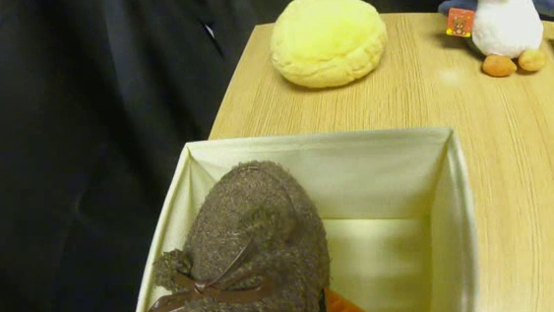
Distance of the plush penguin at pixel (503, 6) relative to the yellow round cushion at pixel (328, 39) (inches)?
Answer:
That's roughly 10.2 in.
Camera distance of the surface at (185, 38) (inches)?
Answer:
Its depth is about 33.3 in.
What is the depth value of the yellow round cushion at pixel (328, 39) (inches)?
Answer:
The camera is 15.3 in from the yellow round cushion at pixel (328, 39).
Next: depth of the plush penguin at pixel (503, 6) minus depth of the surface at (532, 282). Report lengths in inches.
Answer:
About 3.1 in further away.
